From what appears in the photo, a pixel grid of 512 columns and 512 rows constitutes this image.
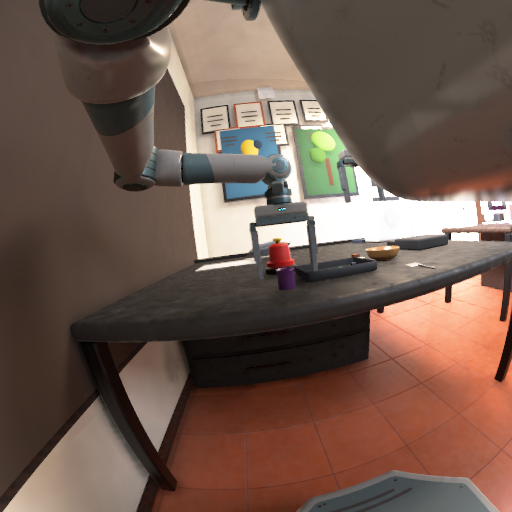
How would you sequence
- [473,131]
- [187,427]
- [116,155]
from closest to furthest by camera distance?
1. [473,131]
2. [116,155]
3. [187,427]

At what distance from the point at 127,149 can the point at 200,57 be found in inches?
99.83

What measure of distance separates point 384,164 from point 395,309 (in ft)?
7.825

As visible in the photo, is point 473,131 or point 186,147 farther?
point 186,147

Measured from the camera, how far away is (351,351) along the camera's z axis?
1227 mm

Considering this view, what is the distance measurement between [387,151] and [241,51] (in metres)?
2.778

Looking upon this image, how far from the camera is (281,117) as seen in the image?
8.471 feet

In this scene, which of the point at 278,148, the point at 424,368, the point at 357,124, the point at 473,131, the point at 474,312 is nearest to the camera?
the point at 473,131

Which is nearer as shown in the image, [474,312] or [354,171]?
[474,312]

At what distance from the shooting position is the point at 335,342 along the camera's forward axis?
121.6cm

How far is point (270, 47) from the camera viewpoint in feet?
5.642

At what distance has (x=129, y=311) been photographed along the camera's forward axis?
0.503m

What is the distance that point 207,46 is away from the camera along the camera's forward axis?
1.594 metres

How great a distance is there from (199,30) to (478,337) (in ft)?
11.500

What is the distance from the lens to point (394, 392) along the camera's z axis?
87.4cm

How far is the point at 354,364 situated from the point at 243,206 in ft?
6.901

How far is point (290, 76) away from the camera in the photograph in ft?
7.516

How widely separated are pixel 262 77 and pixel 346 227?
228.1cm

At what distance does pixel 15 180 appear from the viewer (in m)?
0.256

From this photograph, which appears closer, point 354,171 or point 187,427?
point 187,427

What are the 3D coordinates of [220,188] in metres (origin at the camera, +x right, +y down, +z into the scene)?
(-0.436, -0.830, 2.670)

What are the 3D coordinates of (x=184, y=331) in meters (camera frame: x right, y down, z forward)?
(-0.141, 0.149, 0.412)

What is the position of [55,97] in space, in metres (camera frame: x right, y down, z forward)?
(-0.539, -0.426, 0.323)
